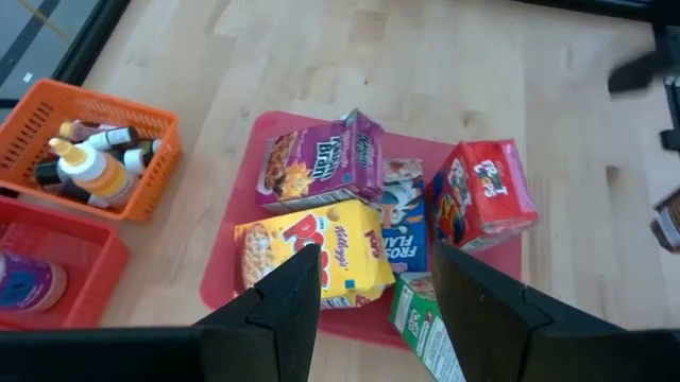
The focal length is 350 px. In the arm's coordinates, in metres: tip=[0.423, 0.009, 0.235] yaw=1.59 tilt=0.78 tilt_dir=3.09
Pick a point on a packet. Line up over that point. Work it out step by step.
Packet: pixel (482, 210)
Spot straight below the gripper: (338, 319)
Gap right in the picture ≈ 0.095 m
Gap up in the picture ≈ 0.061 m
Picture right, in the arm's axes = (cos(yaw), sin(yaw)) = (cos(1.59), sin(1.59)) = (-0.019, 1.000)
Picture up, in the arm's axes = (-sin(yaw), cos(yaw)) = (-1.000, -0.019)
Move = gap right × picture right + gap up × picture up = 0.095 × (-0.019, 1.000) + 0.061 × (-1.000, -0.019) = (-0.063, 0.094) m
Goal = tip + move = (0.423, 0.009) + (-0.063, 0.094) = (0.360, 0.103) m
Length of the move = √((-0.063)² + 0.094²) = 0.113 m
Already lined up (within 0.02 m)? 0.113 ≥ 0.02, so no
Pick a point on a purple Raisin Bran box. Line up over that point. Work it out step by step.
Purple Raisin Bran box: pixel (322, 166)
Spot straight below the gripper: (338, 319)
Gap right in the picture ≈ -0.018 m
Gap up in the picture ≈ 0.117 m
Picture right, in the arm's axes = (cos(yaw), sin(yaw)) = (cos(1.59), sin(1.59)) = (-0.019, 1.000)
Picture up, in the arm's axes = (-sin(yaw), cos(yaw)) = (-1.000, -0.019)
Move = gap right × picture right + gap up × picture up = -0.018 × (-0.019, 1.000) + 0.117 × (-1.000, -0.019) = (-0.117, -0.020) m
Goal = tip + move = (0.423, 0.009) + (-0.117, -0.020) = (0.306, -0.011) m
Length of the move = √((-0.117)² + (-0.020)²) = 0.119 m
Already lined up (within 0.02 m)? 0.119 ≥ 0.02, so no
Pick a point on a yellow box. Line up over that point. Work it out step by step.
Yellow box: pixel (338, 226)
Spot straight below the gripper: (338, 319)
Gap right in the picture ≈ -0.004 m
Gap up in the picture ≈ 0.063 m
Picture right, in the arm's axes = (cos(yaw), sin(yaw)) = (cos(1.59), sin(1.59)) = (-0.019, 1.000)
Picture up, in the arm's axes = (-sin(yaw), cos(yaw)) = (-1.000, -0.019)
Move = gap right × picture right + gap up × picture up = -0.004 × (-0.019, 1.000) + 0.063 × (-1.000, -0.019) = (-0.063, -0.005) m
Goal = tip + move = (0.423, 0.009) + (-0.063, -0.005) = (0.360, 0.004) m
Length of the move = √((-0.063)² + (-0.005)²) = 0.063 m
Already lined up (within 0.02 m)? 0.063 ≥ 0.02, so no
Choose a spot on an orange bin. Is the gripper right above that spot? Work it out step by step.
Orange bin: pixel (57, 102)
Spot straight below the gripper: (338, 319)
Gap right in the picture ≈ -0.297 m
Gap up in the picture ≈ 0.210 m
Picture right, in the arm's axes = (cos(yaw), sin(yaw)) = (cos(1.59), sin(1.59)) = (-0.019, 1.000)
Picture up, in the arm's axes = (-sin(yaw), cos(yaw)) = (-1.000, -0.019)
Move = gap right × picture right + gap up × picture up = -0.297 × (-0.019, 1.000) + 0.210 × (-1.000, -0.019) = (-0.204, -0.301) m
Goal = tip + move = (0.423, 0.009) + (-0.204, -0.301) = (0.219, -0.292) m
Length of the move = √((-0.204)² + (-0.301)²) = 0.364 m
Lined up (within 0.02 m)? 0.364 ≥ 0.02, so no
